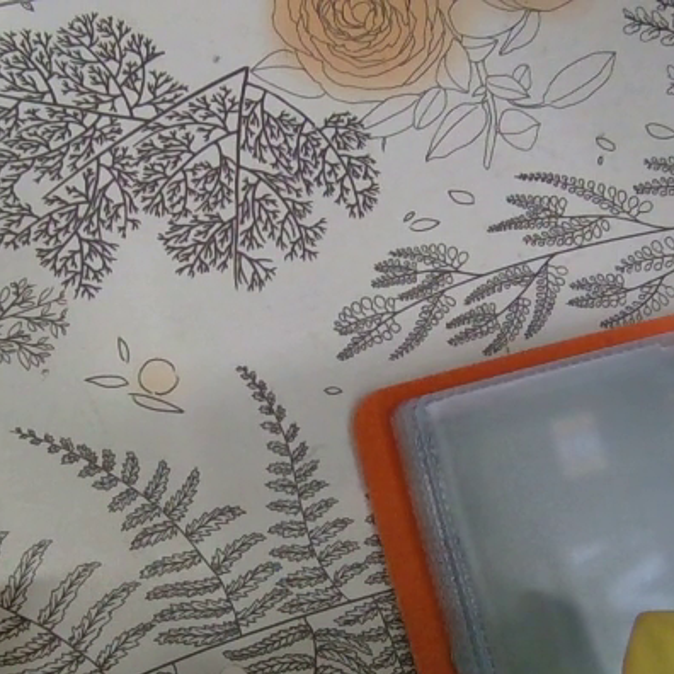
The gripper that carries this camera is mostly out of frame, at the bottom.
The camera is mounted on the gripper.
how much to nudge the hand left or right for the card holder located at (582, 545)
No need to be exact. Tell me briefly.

2 inches right, more or less.

